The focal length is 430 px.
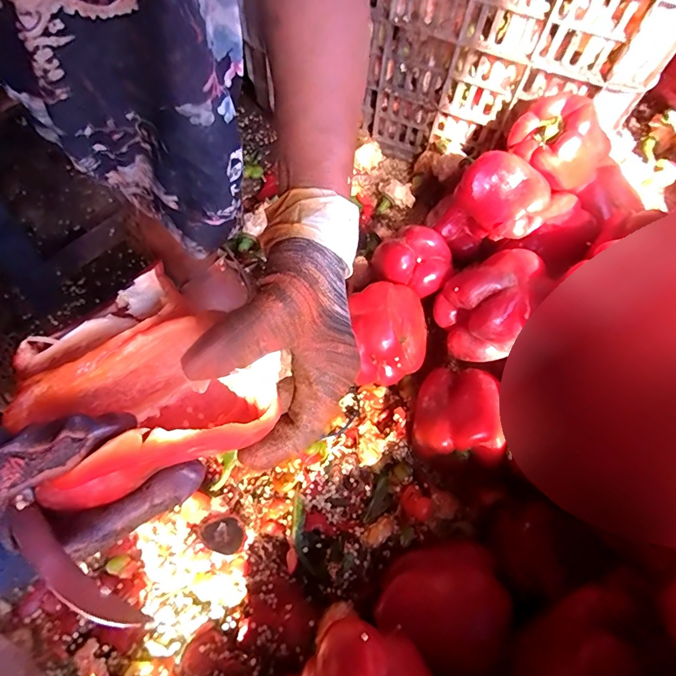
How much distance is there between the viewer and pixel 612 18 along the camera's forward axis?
42.0cm

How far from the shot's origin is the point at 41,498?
0.211m

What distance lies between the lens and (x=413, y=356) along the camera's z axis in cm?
41.7

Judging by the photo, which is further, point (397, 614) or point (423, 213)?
point (423, 213)

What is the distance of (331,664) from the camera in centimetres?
26.7

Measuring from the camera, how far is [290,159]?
276 mm

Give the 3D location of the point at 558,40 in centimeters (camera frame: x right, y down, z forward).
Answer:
(22.9, -31.0, 44.5)

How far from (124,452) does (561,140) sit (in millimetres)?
480

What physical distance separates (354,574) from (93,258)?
1.502 ft

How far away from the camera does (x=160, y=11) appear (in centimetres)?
13.3

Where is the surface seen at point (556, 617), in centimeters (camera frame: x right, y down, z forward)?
(14.9, 19.0, 29.0)

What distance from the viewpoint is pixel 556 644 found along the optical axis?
27.8 cm

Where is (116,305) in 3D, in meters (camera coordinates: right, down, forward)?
(-0.149, -0.022, 0.288)

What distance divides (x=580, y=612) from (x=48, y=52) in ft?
1.322

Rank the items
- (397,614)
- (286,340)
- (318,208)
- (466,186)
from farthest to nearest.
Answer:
(466,186) > (397,614) > (318,208) > (286,340)

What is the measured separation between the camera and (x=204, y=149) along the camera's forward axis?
0.194 meters

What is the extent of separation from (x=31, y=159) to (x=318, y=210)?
56.6 centimetres

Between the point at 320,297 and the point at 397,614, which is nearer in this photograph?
the point at 320,297

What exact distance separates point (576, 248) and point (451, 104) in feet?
0.800

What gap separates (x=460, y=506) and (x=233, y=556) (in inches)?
8.37

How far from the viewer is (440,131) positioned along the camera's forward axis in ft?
1.916

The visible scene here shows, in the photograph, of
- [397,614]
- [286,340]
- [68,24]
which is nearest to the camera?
[68,24]

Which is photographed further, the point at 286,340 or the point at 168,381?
the point at 168,381
